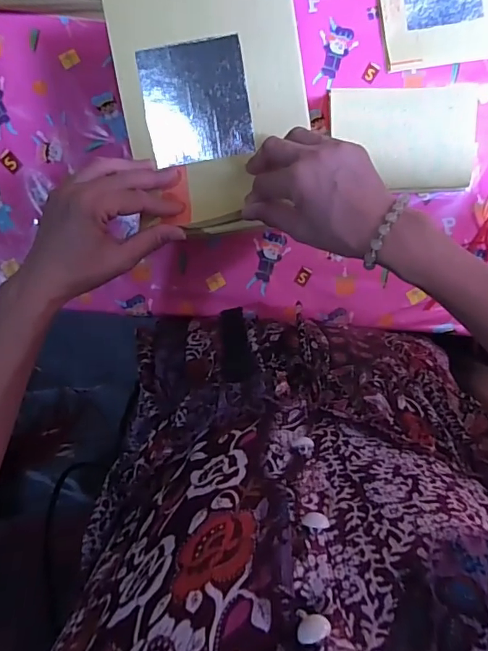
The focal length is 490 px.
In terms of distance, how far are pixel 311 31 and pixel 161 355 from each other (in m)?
0.414

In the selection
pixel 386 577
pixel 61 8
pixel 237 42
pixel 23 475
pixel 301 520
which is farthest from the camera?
pixel 23 475

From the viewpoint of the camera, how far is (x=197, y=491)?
26.5 cm

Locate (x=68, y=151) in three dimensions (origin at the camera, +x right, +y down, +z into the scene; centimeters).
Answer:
(-20.9, -20.9, 58.1)

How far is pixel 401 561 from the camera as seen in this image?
0.727ft

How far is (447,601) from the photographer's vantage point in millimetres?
203

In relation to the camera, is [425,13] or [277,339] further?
[425,13]

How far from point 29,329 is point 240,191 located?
7.98 inches

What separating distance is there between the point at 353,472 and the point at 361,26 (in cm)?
51.6

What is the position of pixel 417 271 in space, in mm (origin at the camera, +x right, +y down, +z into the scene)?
(125, -39, 347)

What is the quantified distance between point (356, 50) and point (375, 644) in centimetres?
57.6

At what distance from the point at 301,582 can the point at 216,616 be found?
3.8 cm

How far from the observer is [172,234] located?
41.2 cm

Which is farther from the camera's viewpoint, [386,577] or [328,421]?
[328,421]

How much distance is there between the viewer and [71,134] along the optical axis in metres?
0.576

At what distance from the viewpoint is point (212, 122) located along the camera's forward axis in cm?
41.5

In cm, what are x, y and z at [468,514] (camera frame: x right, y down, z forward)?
(10.7, 8.8, 24.2)

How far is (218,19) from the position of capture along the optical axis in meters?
0.392

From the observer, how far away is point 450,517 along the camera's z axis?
234 mm

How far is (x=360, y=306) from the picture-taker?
24.13 inches

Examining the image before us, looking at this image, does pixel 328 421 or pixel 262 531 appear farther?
pixel 328 421

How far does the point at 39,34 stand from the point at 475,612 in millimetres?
653

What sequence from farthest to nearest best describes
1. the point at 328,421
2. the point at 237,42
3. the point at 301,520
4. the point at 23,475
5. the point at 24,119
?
the point at 23,475, the point at 24,119, the point at 237,42, the point at 328,421, the point at 301,520
